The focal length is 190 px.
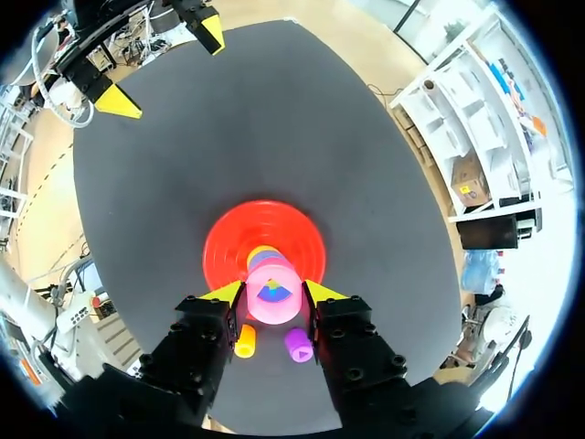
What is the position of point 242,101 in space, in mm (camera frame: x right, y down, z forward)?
(-66, -196, 292)

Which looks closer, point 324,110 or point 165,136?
point 165,136

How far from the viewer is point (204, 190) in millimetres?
268

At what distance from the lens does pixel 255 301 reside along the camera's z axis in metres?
0.095

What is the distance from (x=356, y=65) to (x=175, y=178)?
5.943 feet

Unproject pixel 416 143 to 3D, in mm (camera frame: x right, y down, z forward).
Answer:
(1066, -554, 1173)

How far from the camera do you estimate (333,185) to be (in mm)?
298

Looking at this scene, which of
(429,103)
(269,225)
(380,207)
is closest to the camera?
(269,225)

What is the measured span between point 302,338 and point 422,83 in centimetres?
155.3

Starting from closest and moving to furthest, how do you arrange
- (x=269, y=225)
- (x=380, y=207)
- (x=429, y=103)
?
(x=269, y=225) → (x=380, y=207) → (x=429, y=103)

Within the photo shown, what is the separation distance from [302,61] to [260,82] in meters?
0.119

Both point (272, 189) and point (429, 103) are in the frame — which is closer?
point (272, 189)

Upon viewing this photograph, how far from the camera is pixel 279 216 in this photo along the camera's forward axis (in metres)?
0.257

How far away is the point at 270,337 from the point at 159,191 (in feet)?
0.933

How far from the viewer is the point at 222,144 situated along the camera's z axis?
0.279 meters

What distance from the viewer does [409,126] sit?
117.8 cm

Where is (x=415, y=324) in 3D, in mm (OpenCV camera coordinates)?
(298, 246, 298)

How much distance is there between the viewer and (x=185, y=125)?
273mm

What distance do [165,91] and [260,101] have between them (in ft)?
0.640

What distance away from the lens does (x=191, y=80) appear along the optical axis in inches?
11.14

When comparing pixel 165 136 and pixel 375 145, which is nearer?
pixel 165 136

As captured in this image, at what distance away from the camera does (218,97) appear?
287 mm

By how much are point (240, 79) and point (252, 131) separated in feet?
0.418
